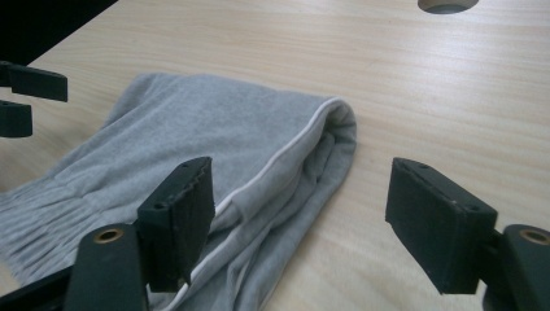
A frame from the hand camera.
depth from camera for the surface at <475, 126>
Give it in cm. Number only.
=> 17.9
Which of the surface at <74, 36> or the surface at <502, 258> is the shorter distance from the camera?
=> surface at <502, 258>
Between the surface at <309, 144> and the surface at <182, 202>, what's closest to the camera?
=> surface at <182, 202>
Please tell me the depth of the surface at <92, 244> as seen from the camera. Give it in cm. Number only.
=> 6.2
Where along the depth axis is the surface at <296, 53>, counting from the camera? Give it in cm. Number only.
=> 27.4
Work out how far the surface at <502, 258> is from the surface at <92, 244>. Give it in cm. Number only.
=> 9.0
